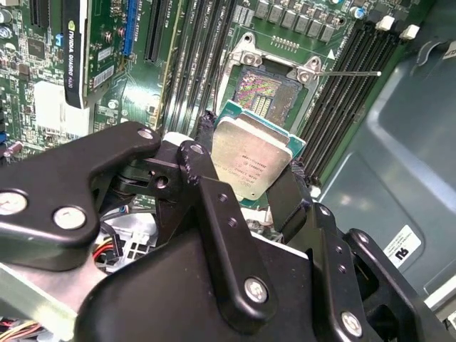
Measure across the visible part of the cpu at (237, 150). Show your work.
True size ≈ 4.0 cm
Edge pixels: (213, 137), (279, 174)
Size in the image = √((279 − 213)² + (174 − 137)²) = 76 px
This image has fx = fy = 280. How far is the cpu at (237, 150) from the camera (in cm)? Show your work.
Distance from the camera = focal length × true size ÷ size in the image = 280 × 4.0 ÷ 76 = 14.7 cm
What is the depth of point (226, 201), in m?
0.086
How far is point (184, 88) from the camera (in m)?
0.231
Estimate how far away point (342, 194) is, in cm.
25.6
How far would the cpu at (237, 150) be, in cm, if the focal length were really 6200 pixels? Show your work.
Distance from the camera = focal length × true size ÷ size in the image = 6200 × 4.0 ÷ 76 = 326.3 cm
